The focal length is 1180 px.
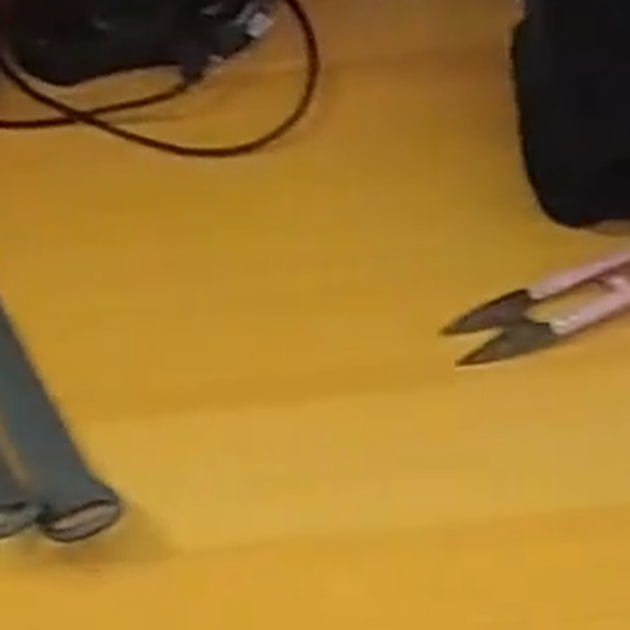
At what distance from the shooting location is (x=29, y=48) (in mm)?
495

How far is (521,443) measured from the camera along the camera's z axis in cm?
39.8

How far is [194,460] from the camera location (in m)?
0.398

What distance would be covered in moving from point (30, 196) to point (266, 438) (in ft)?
0.459

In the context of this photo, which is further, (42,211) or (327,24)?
(327,24)

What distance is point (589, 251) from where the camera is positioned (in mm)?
436

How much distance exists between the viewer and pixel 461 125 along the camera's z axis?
18.42 inches

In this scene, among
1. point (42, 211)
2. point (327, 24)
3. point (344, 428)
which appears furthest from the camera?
point (327, 24)

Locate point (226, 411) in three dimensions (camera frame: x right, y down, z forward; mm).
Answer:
(-31, 34, 409)

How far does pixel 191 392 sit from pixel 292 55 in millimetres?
157

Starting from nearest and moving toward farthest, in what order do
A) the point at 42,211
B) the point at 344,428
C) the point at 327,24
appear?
the point at 344,428
the point at 42,211
the point at 327,24

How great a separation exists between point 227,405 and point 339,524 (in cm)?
5.8

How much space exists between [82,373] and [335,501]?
0.331 ft

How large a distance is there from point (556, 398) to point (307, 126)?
0.492 ft

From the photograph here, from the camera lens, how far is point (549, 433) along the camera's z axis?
398 millimetres

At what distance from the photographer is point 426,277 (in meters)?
0.436

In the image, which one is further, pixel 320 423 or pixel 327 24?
pixel 327 24

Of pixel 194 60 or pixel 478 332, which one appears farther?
pixel 194 60

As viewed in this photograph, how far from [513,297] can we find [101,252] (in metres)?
0.152

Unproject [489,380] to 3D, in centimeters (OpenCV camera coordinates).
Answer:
(5.9, 2.2, 41.2)

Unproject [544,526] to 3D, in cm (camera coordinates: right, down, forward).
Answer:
(7.2, 6.7, 38.2)

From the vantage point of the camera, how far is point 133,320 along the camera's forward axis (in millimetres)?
427

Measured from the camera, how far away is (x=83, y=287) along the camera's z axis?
43.3 cm
